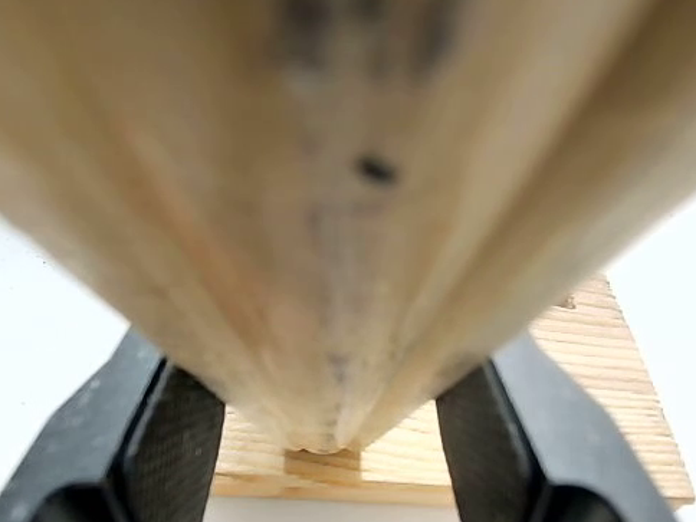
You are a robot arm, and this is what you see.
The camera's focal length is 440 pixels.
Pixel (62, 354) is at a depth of twenty centimetres.
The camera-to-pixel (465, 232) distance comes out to four centimetres.
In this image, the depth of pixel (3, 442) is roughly eighteen centimetres.
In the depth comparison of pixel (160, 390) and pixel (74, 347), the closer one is pixel (160, 390).
